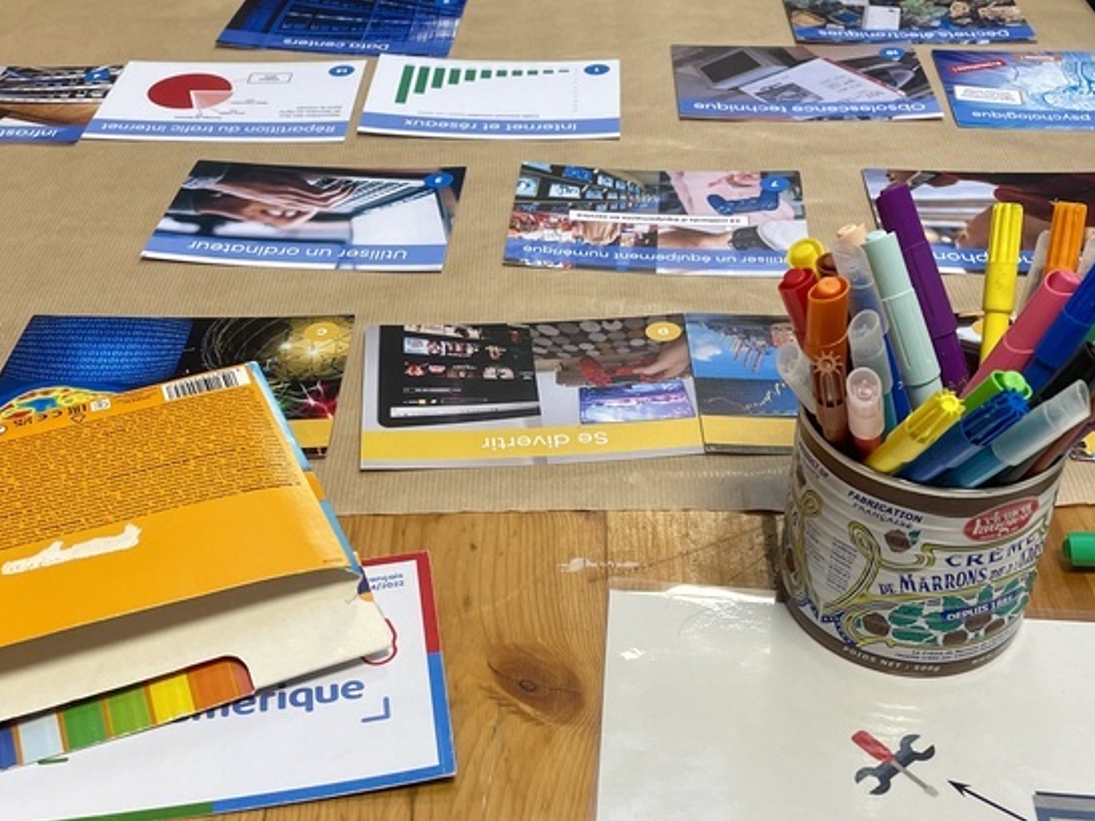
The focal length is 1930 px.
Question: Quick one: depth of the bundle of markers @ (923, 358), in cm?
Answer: approximately 70.6 centimetres

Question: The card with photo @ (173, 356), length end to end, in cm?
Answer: approximately 15.5 centimetres

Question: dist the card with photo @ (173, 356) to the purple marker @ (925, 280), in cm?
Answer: approximately 35.4 centimetres

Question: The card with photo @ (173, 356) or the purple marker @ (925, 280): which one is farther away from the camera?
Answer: the card with photo

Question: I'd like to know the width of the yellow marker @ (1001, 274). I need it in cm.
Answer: approximately 1.3 centimetres

